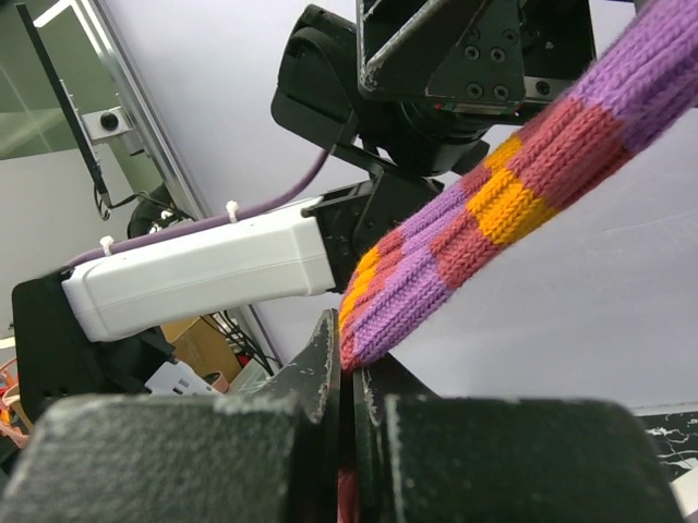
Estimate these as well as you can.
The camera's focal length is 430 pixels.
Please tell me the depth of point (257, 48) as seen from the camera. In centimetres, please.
55.1cm
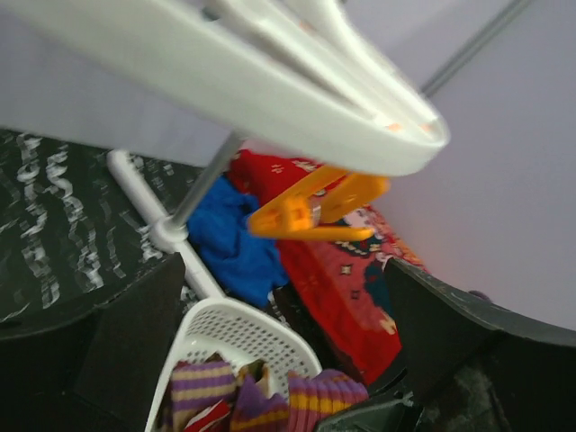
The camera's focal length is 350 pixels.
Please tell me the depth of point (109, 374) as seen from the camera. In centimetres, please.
8.7cm
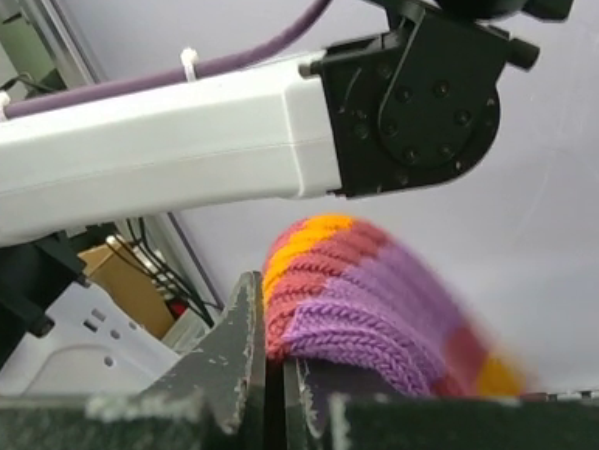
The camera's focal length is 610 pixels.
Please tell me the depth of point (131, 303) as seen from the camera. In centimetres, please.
104.2cm
